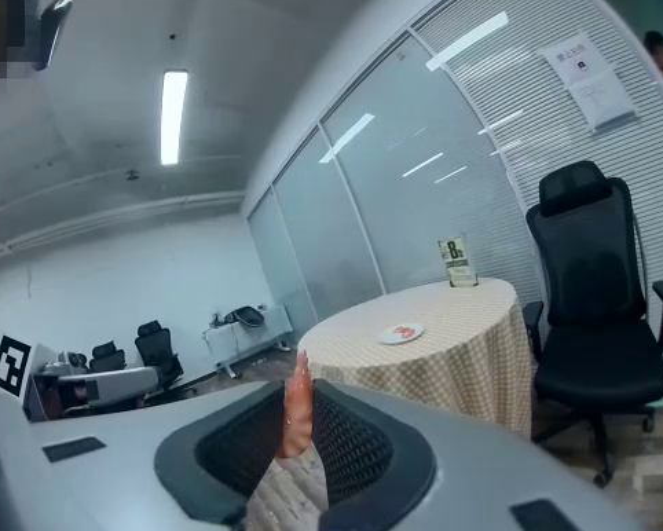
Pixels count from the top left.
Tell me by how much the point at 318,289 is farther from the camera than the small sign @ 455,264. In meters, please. around 1.38 metres
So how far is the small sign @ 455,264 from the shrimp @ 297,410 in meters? around 1.09 metres
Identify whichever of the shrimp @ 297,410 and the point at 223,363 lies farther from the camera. the point at 223,363
